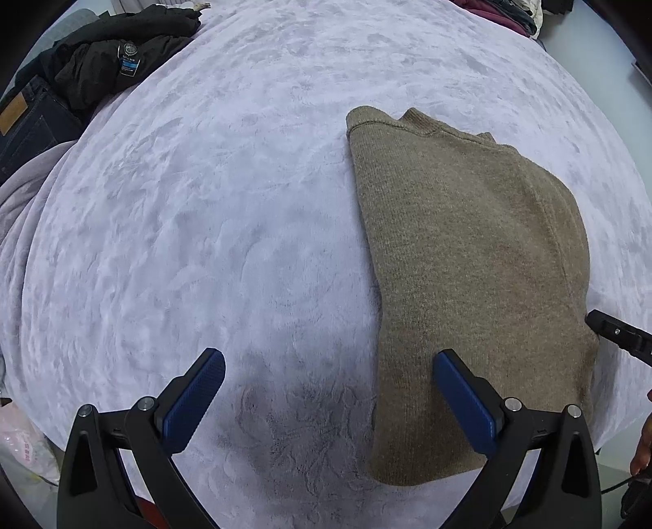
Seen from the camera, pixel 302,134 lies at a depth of twenty-two centimetres.
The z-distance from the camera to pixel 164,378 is seventeen centimetres.
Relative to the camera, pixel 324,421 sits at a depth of fifteen centimetres.
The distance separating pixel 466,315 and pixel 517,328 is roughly five centimetres.
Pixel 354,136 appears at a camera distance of seventeen centimetres.
